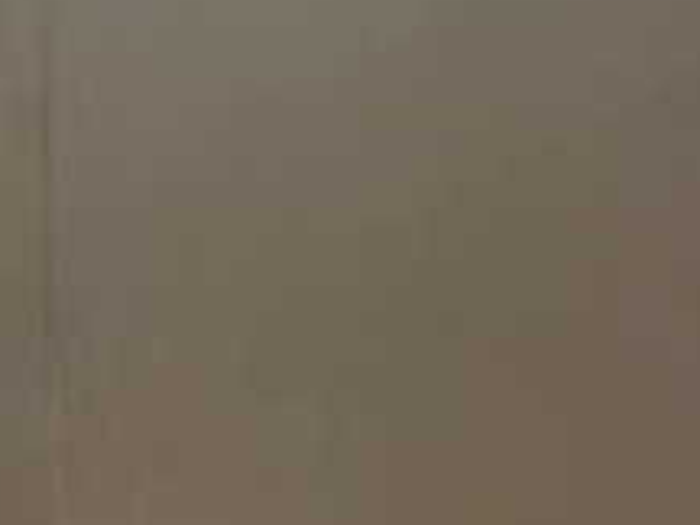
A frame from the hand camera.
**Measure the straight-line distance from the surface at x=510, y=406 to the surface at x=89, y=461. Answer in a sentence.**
The actual distance between the surface at x=510, y=406 and the surface at x=89, y=461 is close to 26.1 centimetres.

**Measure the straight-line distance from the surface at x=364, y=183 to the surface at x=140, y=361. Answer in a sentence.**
The actual distance between the surface at x=364, y=183 and the surface at x=140, y=361 is close to 17.4 centimetres.

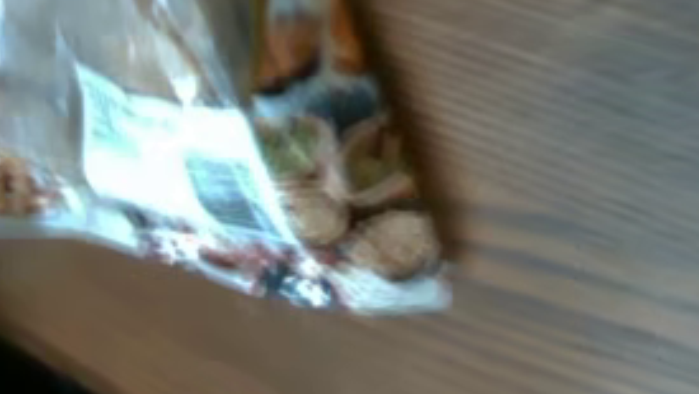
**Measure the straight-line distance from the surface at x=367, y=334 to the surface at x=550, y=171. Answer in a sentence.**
The actual distance between the surface at x=367, y=334 and the surface at x=550, y=171 is close to 8.6 centimetres.

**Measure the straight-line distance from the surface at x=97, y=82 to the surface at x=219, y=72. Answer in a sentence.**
The actual distance between the surface at x=97, y=82 and the surface at x=219, y=72 is close to 3.6 centimetres.

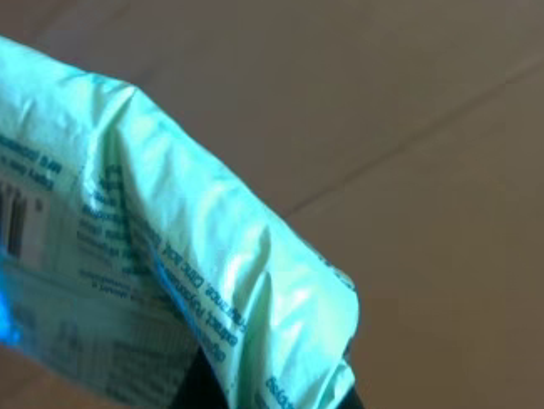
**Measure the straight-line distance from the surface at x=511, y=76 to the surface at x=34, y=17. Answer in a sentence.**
The actual distance between the surface at x=511, y=76 and the surface at x=34, y=17 is close to 22.2 centimetres.

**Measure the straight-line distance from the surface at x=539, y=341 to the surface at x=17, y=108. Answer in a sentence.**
The actual distance between the surface at x=539, y=341 and the surface at x=17, y=108 is close to 29.8 centimetres.

